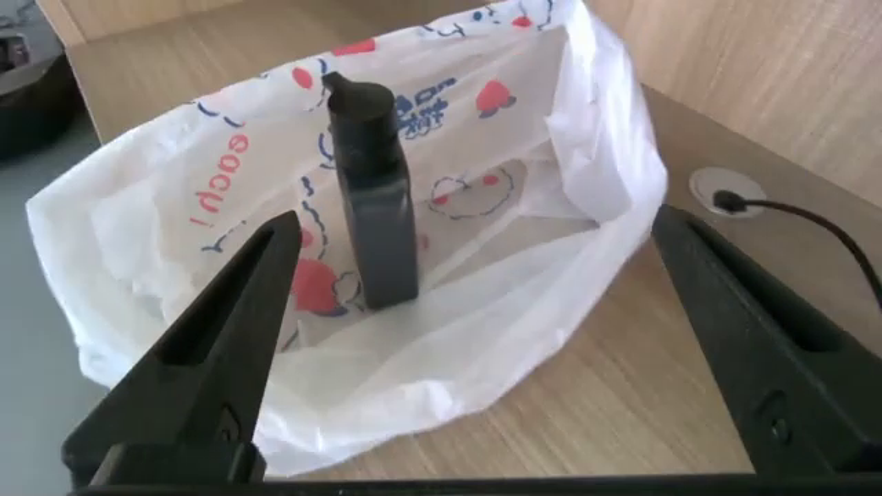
Does a 2 cm opening suffice to grasp the black bottle seen at (368,153) across its width? Reply YES or NO.
NO
What's the overall length of the black bottle seen at (368,153)? Round it.
Measured along its longest side, the black bottle seen at (368,153) is about 13 cm.
